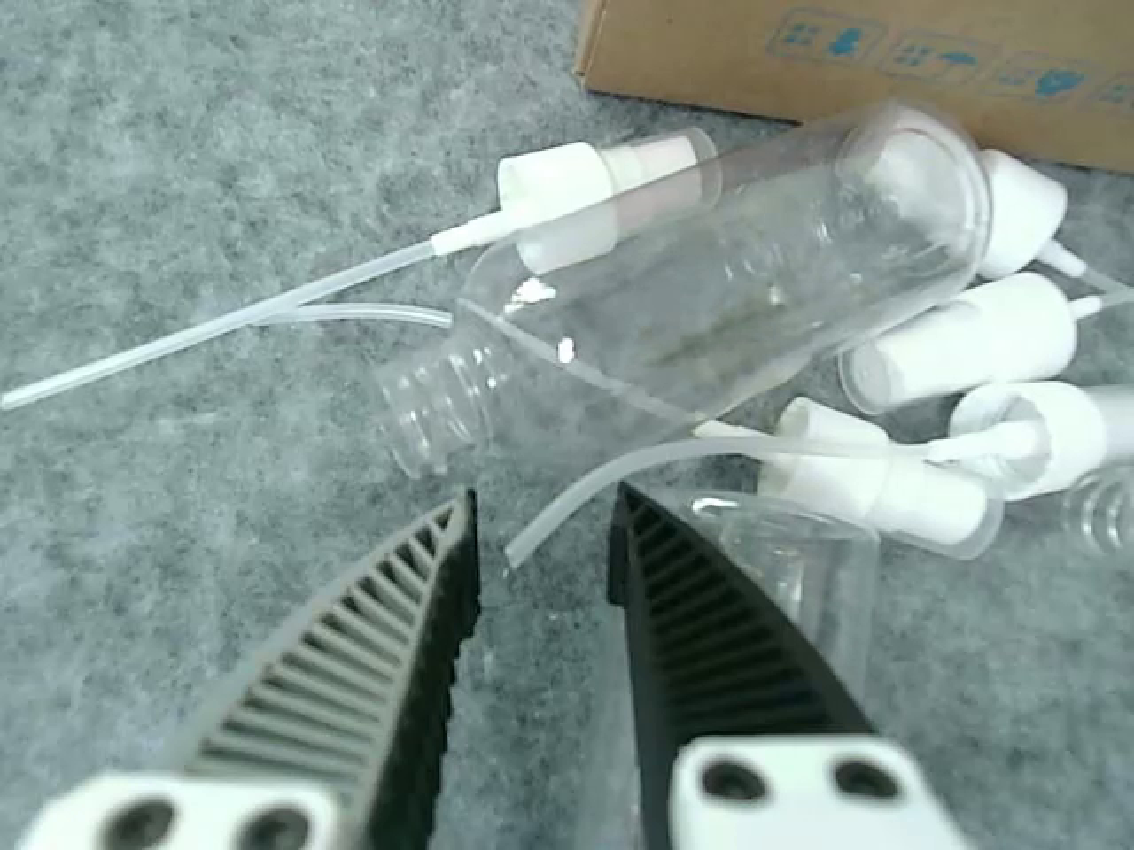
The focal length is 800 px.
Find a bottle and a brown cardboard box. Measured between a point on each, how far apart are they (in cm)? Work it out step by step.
Bottle: pixel (640, 314), depth ≈ 16.0 cm
Brown cardboard box: pixel (782, 57), depth ≈ 17.5 cm
Difference in the image plane ≈ 6.7 cm
Depth difference = 17.5 − 16.0 = 1.5 cm
Total distance = √(difference in the image plane² + depth difference²) = √(6.7² + 1.5²) = 6.9 cm
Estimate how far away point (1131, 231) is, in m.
0.199
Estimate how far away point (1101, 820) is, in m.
0.167
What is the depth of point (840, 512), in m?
0.159
